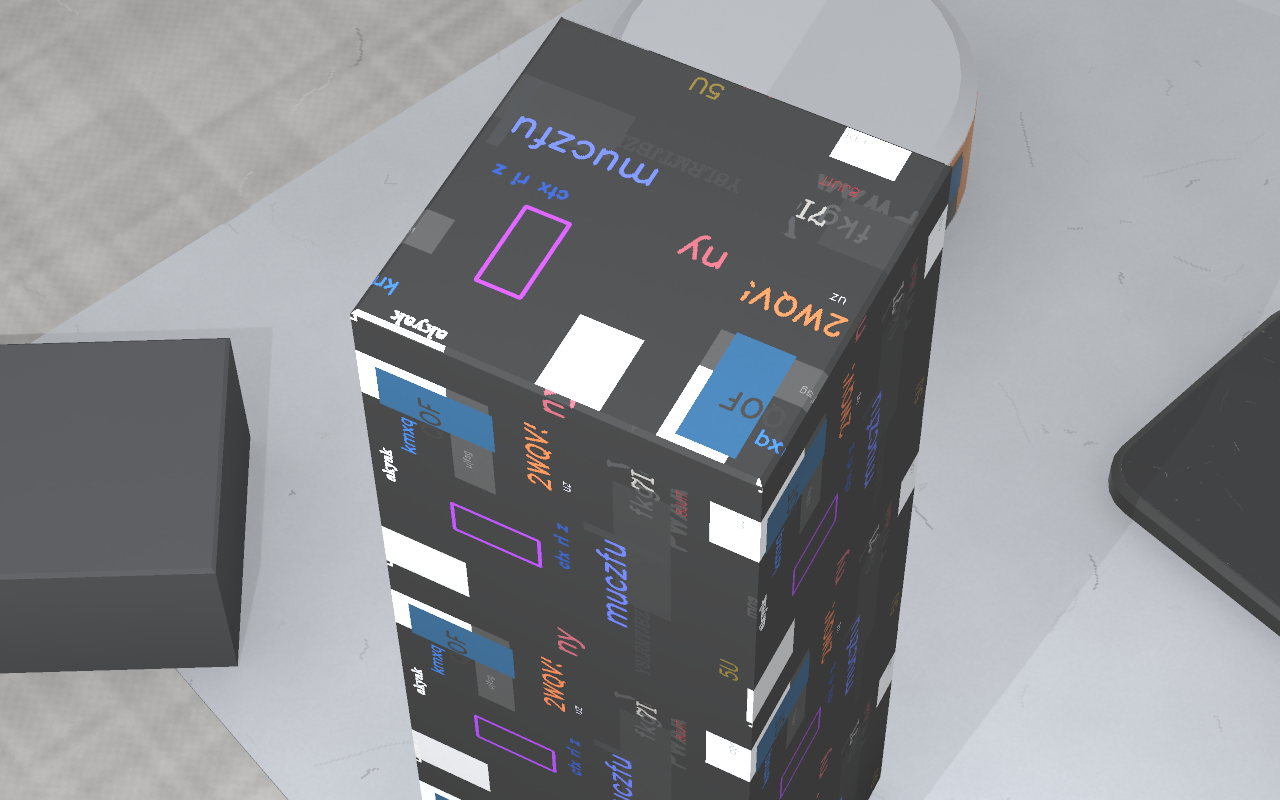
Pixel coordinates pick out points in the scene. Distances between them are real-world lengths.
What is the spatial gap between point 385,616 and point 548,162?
20.4 cm

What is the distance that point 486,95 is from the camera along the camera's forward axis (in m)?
0.72

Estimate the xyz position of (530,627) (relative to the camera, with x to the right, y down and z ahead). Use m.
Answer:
(-0.018, 0.037, 0.486)

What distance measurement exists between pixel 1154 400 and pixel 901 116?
8.4 cm

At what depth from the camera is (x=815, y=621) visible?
48.9 centimetres

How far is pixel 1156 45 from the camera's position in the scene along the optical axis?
28.49 inches

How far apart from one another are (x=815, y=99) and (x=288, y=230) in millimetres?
125

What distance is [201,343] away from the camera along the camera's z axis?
628 millimetres

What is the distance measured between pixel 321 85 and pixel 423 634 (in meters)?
0.24

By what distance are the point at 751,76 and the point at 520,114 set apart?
222 millimetres

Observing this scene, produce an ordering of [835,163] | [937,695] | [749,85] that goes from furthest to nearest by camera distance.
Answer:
[749,85] → [937,695] → [835,163]

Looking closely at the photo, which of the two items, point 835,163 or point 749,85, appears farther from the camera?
point 749,85

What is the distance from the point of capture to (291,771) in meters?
0.61

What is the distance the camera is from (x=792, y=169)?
1.479ft

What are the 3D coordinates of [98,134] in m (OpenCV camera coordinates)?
(-0.128, -0.063, 0.712)

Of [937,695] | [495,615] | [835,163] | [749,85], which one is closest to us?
[835,163]

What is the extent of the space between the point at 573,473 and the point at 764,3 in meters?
0.27

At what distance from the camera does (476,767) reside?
1.766 feet

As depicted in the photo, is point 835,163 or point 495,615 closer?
point 835,163

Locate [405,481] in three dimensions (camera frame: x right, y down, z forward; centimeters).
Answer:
(-3.6, 1.3, 46.8)

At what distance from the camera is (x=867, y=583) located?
518 millimetres

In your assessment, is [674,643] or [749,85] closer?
[674,643]

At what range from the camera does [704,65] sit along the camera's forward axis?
0.68 meters
